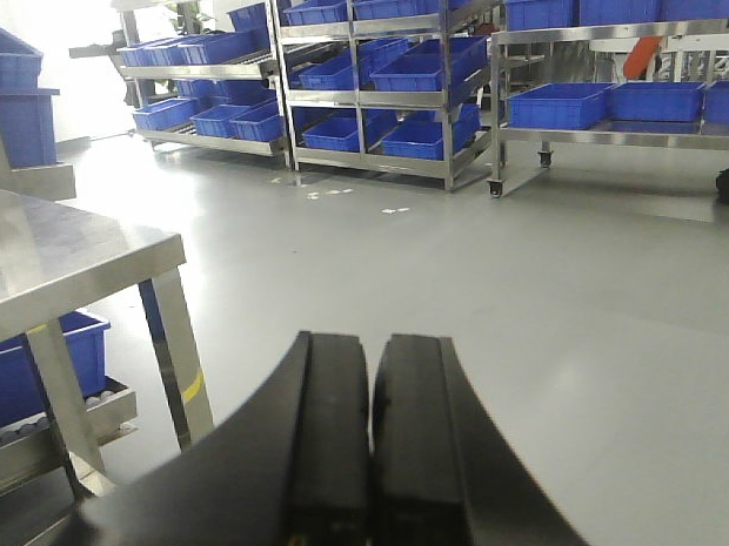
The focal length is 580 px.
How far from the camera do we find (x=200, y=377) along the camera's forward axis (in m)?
0.721

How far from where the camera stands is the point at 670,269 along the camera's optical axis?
210.5 cm

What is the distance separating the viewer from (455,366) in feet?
0.344

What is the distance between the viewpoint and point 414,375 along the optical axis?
99mm

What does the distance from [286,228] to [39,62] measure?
1.748 m

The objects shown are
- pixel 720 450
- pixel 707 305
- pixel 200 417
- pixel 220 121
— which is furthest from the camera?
pixel 220 121

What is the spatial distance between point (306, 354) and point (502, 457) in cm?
4.0

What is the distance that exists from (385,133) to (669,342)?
238.9 cm

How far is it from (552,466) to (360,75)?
8.555 feet

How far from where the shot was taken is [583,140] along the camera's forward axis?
8.848 feet

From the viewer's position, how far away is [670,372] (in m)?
1.552

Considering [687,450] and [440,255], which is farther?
[440,255]

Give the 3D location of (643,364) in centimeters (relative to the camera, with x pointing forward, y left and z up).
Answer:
(159.5, -75.4, -24.7)

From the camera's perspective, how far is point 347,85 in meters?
3.436

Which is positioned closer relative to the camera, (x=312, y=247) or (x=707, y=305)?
(x=707, y=305)

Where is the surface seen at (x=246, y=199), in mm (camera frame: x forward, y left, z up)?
(3386, 692, 437)

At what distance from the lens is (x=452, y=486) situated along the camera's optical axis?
0.076 m

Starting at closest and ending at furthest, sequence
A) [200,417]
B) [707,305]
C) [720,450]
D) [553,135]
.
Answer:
[200,417] < [720,450] < [707,305] < [553,135]

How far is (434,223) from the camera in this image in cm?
273.4

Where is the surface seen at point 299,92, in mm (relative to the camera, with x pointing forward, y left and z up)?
(3593, 407, 1140)

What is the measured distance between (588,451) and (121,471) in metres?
1.068

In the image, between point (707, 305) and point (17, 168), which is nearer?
point (17, 168)

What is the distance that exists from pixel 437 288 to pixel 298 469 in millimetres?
2049
